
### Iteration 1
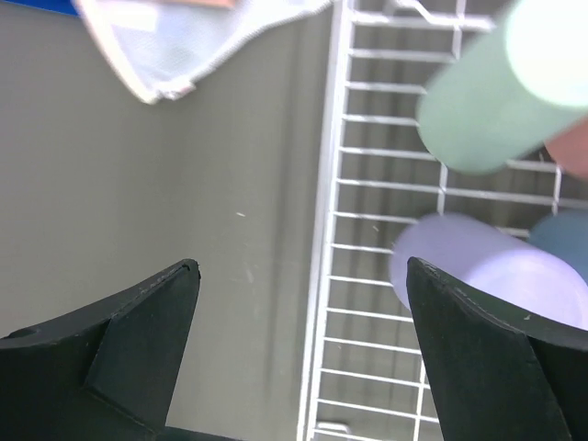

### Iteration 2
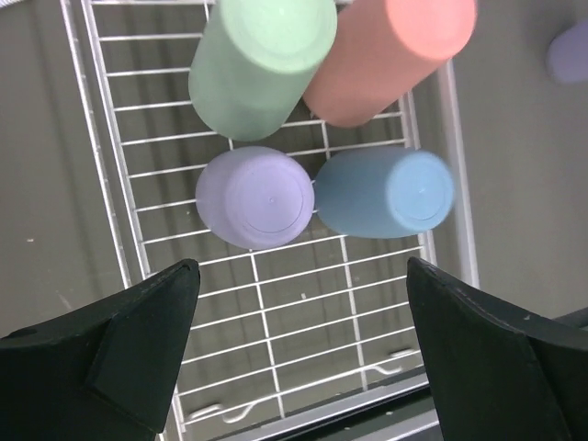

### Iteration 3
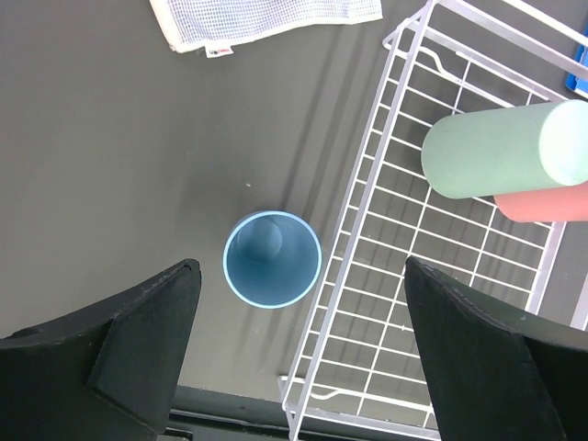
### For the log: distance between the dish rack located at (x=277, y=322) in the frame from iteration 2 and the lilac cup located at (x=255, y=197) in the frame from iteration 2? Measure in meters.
About 0.204 meters

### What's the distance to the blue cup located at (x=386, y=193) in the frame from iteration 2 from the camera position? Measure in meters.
About 0.224 meters

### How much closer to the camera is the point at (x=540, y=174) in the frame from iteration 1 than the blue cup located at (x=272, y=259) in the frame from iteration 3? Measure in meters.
0.074 meters

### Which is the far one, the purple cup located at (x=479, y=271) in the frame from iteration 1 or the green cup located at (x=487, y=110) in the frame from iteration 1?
The green cup

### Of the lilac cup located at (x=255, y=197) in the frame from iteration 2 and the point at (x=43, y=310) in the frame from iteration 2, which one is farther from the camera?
The point at (x=43, y=310) in the frame from iteration 2

